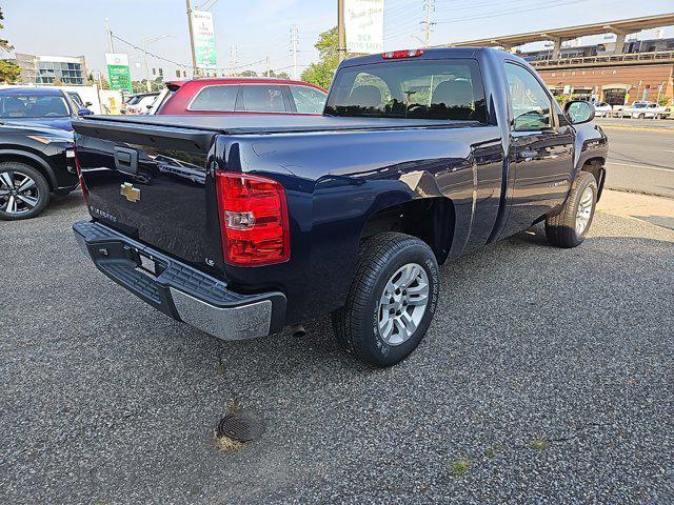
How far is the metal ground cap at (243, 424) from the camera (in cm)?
238.5
